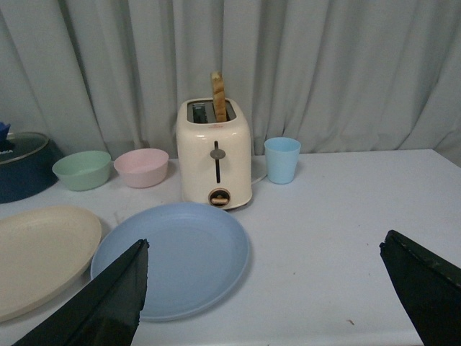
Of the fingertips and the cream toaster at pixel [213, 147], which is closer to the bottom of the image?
the fingertips
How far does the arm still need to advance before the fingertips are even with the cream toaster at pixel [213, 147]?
around 35.5 centimetres
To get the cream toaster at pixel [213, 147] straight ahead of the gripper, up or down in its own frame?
down
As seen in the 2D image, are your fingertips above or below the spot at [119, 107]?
below
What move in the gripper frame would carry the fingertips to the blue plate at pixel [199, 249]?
6.0 centimetres left, 26.1 centimetres down and 26.4 centimetres forward
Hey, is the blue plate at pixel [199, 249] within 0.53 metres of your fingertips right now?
yes
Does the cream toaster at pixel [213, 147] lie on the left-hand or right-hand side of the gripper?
left
